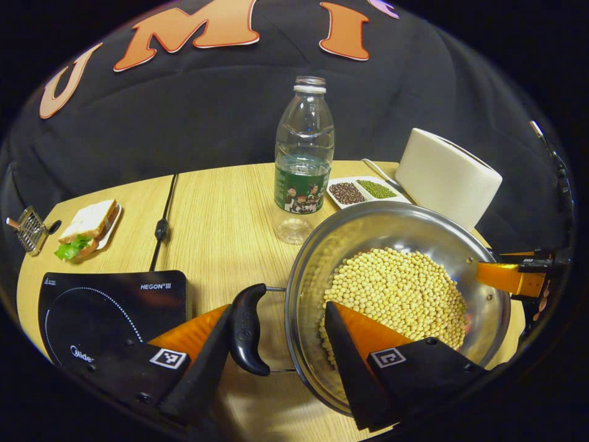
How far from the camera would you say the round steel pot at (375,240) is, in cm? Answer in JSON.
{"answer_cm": 23.9}
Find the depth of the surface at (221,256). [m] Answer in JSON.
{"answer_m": 0.242}
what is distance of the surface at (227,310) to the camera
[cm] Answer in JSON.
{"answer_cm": 12.7}
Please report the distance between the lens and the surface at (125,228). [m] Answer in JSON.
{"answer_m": 0.251}
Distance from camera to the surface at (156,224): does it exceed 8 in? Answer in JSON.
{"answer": true}
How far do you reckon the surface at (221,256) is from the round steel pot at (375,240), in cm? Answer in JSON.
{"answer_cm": 20.2}
